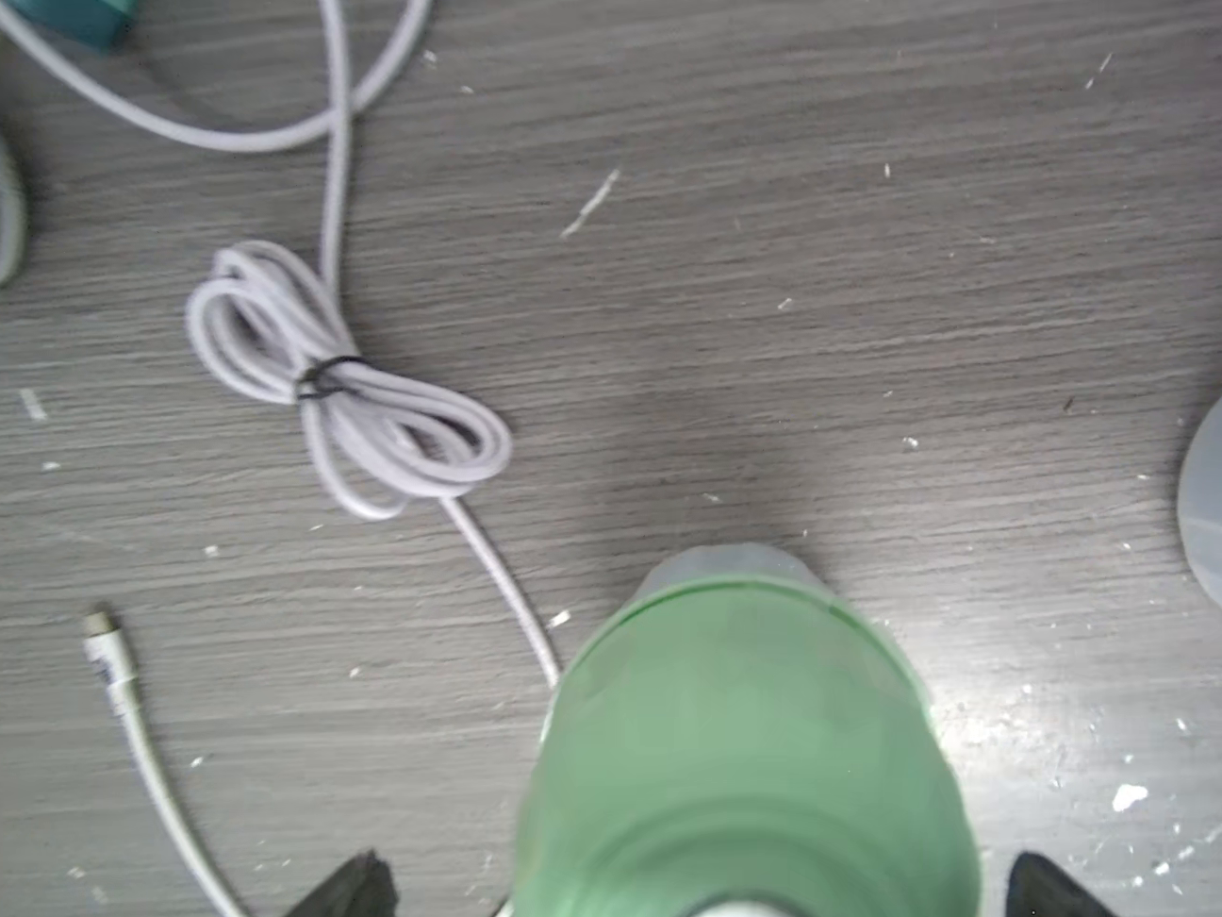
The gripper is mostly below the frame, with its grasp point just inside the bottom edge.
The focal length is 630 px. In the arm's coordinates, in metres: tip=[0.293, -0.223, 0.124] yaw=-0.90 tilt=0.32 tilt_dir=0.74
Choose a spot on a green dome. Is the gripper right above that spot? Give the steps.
Green dome: at (739, 825)
Spot straight below the gripper: (683, 896)
Offset right in the image ≈ 0.008 m
Offset up in the image ≈ 0.015 m
Image right, in the arm's axes = (cos(yaw), sin(yaw)) = (cos(-0.90), sin(-0.90)) = (0.622, -0.783)
Image up, in the arm's axes = (-sin(yaw), cos(yaw)) = (0.783, 0.622)
Move = offset right × image right + offset up × image up = 0.008 × (0.622, -0.783) + 0.015 × (0.783, 0.622) = (0.017, 0.003) m
New position = tip + move = (0.293, -0.223) + (0.017, 0.003) = (0.310, -0.220) m
Distance to move = √(0.017² + 0.003²) = 0.017 m
Lined up (within 0.02 m)? 0.017 < 0.02, so yes
